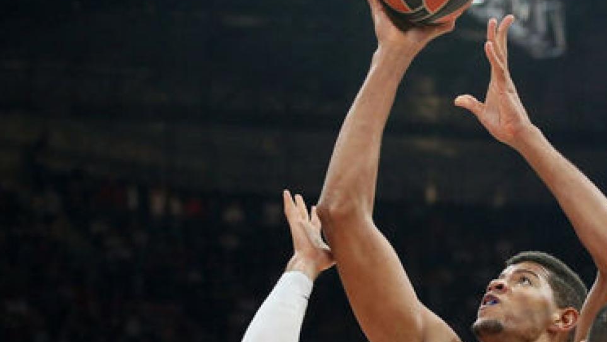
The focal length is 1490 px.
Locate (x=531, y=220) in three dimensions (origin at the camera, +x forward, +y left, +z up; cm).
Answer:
(2100, -323, -70)

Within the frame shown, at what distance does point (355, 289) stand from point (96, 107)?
16.0 meters

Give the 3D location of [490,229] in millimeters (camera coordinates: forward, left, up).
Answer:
(20870, -2627, -826)

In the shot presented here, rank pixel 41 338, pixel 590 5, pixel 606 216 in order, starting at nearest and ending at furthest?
pixel 606 216, pixel 41 338, pixel 590 5

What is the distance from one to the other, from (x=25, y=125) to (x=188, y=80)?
231cm

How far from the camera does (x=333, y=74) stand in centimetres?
2046

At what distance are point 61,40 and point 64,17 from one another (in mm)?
297

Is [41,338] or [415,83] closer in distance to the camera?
[41,338]

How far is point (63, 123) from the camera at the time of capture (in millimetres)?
19641

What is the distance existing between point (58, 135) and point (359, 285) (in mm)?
16028

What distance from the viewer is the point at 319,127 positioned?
20.3m

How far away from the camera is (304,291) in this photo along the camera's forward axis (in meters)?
3.45

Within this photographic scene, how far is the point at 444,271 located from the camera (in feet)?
63.9

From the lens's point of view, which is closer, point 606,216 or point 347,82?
point 606,216

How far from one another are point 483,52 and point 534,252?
17021mm

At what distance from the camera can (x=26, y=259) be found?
16655 mm

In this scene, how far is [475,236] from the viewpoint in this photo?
2065 centimetres

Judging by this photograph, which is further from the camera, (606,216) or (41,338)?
(41,338)

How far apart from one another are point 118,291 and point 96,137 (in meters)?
3.46

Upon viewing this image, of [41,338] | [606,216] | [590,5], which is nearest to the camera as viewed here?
[606,216]

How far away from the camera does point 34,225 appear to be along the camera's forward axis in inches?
688

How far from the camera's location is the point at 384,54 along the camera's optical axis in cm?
420

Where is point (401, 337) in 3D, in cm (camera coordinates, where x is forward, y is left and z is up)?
(405, -27, -45)
